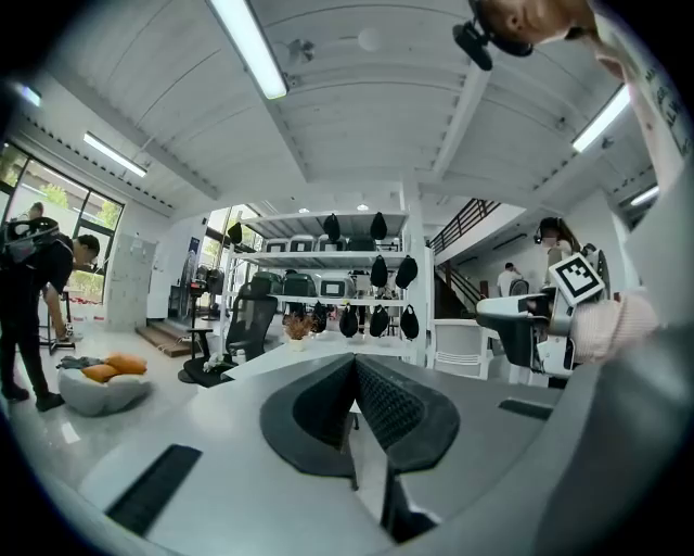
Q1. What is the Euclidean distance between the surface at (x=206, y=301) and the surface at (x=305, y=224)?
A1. 454 cm

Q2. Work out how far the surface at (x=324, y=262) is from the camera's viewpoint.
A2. 182 cm

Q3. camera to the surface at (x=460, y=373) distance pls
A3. 104 cm

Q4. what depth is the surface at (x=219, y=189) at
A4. 236 cm

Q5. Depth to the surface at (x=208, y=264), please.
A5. 432 cm

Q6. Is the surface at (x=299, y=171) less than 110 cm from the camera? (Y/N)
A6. N

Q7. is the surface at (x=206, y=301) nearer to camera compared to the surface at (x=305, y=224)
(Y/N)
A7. N

